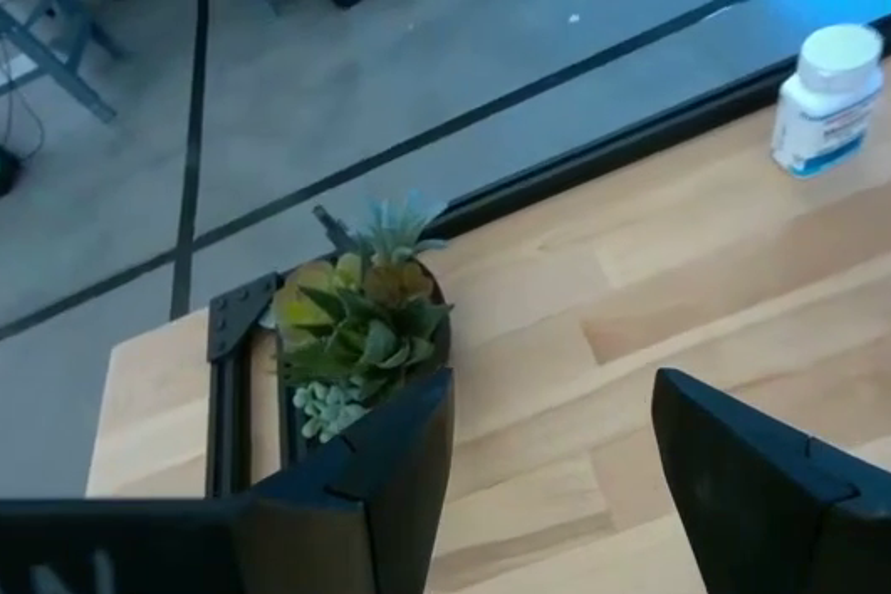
1. Suppose the picture is drawn on a screen starting at its bottom row. Which shows up first, the small green potted plant at <361, 309> or the white bottle at <828, 94>?
(A) the white bottle (B) the small green potted plant
B
2. From the camera's perspective, is 'to the right of the white cap at <843, 47>' a wrong description of where the small green potted plant at <361, 309> is?
(A) yes (B) no
A
3. If the arm swaps the places of the small green potted plant at <361, 309> and the white bottle at <828, 94>, which way does the white bottle at <828, 94> travel in the image, left or right?
(A) left (B) right
A
4. For a person standing where the camera is and facing the same way, which hand, left or right, is nearer to the white cap at <843, 47>?
(A) right (B) left
A
5. For the longest reach from an image edge to the white bottle at <828, 94>, should the arm enter from the left or right edge?
(A) right (B) left
B
